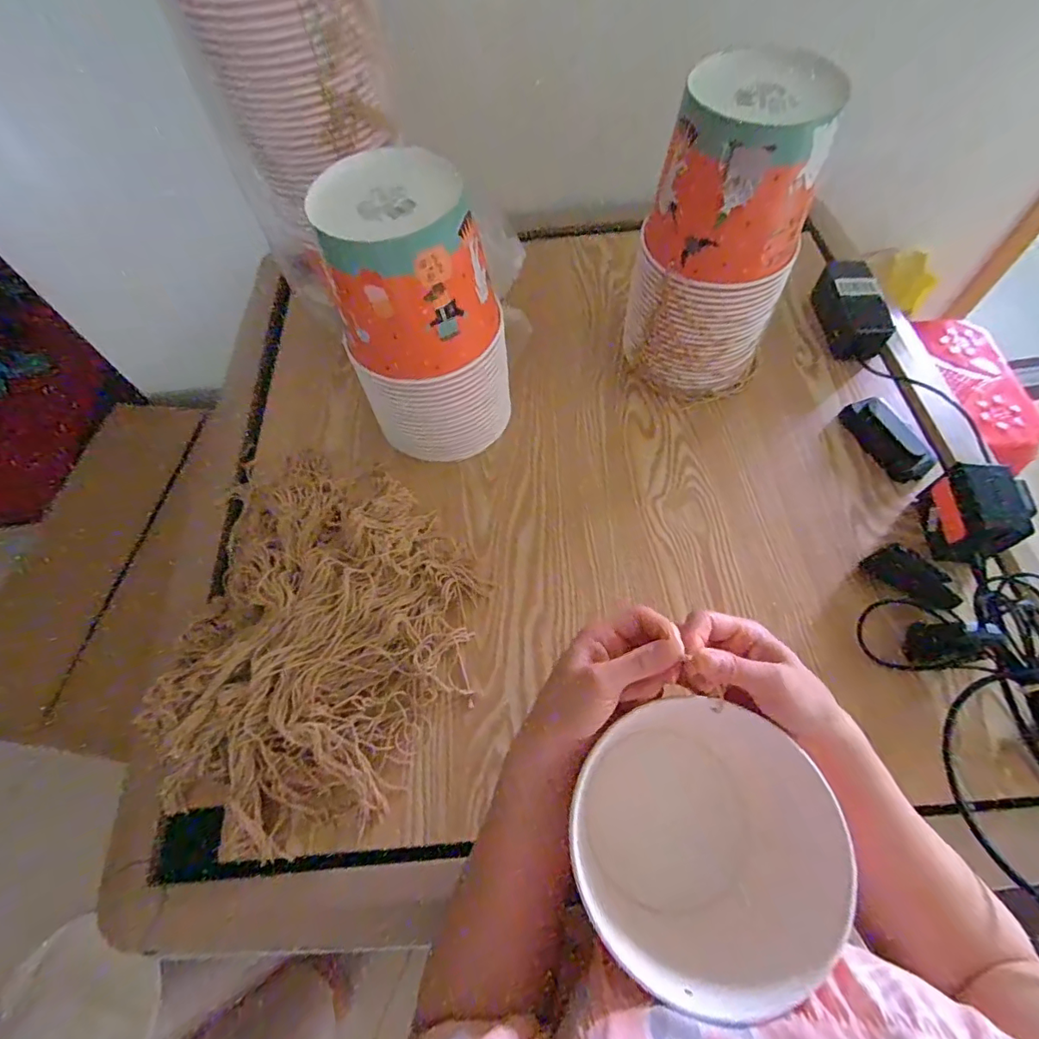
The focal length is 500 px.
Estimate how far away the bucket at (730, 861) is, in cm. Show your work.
Edge pixels: (712, 698), (714, 1025)
Physical span ≈ 23.6 cm
Apparent span = √((714 − 712)² + (1025 − 698)²) = 327 px
Depth = focal length × physical span / apparent span = 500 × 23.6 / 327 = 36.1 cm
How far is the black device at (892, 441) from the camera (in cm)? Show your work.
Edge pixels: (851, 403), (922, 477)
Physical span ≈ 11.8 cm
Apparent span = √((922 − 851)² + (477 − 403)²) = 103 px
Depth = focal length × physical span / apparent span = 500 × 11.8 / 103 = 57.3 cm
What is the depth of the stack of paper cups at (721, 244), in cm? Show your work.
Edge pixels: (780, 47), (670, 393)
Physical span ≈ 38.1 cm
Apparent span = √((780 − 670)² + (393 − 47)²) = 363 px
Depth = focal length × physical span / apparent span = 500 × 38.1 / 363 = 52.5 cm
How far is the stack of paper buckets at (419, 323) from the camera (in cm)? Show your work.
Edge pixels: (371, 151), (464, 460)
Physical span ≈ 33.1 cm
Apparent span = √((464 − 371)² + (460 − 151)²) = 323 px
Depth = focal length × physical span / apparent span = 500 × 33.1 / 323 = 51.2 cm
